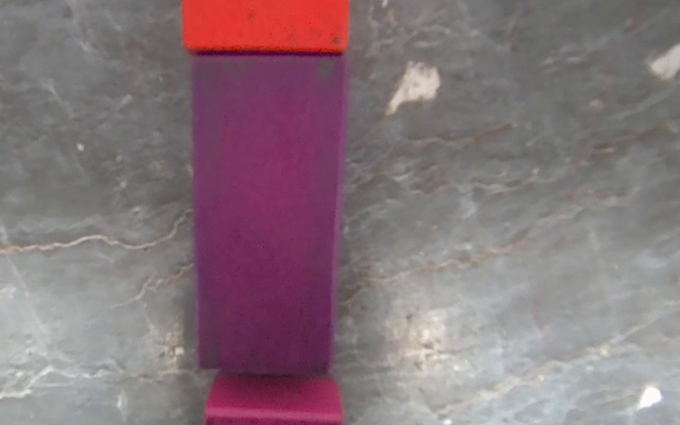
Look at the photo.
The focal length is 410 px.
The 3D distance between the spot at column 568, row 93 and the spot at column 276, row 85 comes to 6.3 cm.
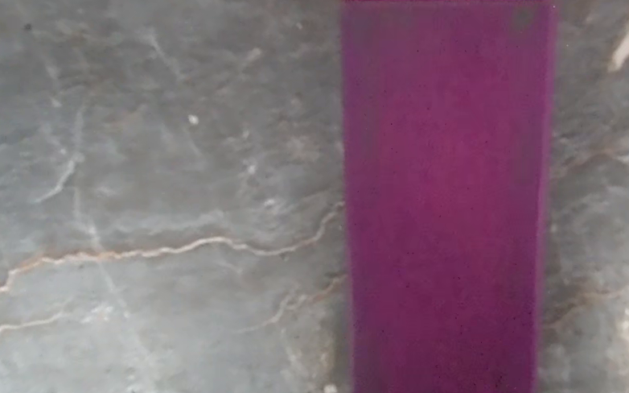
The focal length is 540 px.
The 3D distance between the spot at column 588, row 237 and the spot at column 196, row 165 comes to 6.7 cm.
